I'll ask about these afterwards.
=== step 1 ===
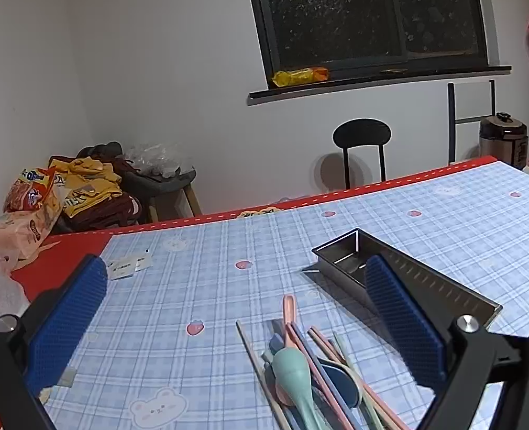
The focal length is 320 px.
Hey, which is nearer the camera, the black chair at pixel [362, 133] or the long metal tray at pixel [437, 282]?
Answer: Going with the long metal tray.
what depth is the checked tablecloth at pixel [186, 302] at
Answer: That's 0.486 meters.
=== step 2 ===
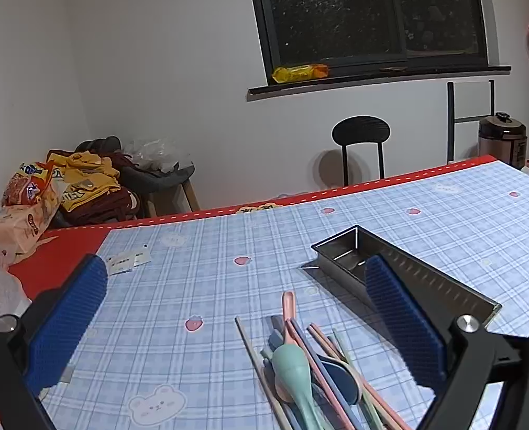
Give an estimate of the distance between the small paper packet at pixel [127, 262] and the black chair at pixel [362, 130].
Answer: Roughly 1.047 meters.
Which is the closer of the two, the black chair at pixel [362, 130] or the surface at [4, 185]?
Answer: The surface at [4, 185] sits closer.
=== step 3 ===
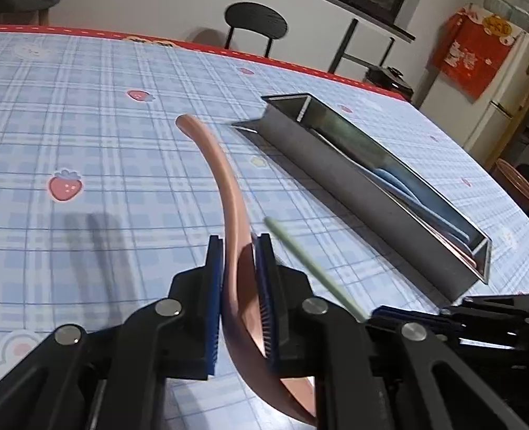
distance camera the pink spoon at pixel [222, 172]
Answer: That's 0.131 meters.
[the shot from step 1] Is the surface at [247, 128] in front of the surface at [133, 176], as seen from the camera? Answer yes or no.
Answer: no
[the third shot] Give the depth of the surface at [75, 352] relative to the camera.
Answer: 0.061 meters or so.
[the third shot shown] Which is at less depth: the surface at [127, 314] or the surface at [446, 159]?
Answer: The surface at [127, 314], it seems.
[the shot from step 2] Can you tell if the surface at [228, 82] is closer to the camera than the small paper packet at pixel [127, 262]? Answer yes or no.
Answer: no
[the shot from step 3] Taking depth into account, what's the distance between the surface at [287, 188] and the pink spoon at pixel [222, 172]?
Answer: I get 0.164 meters.
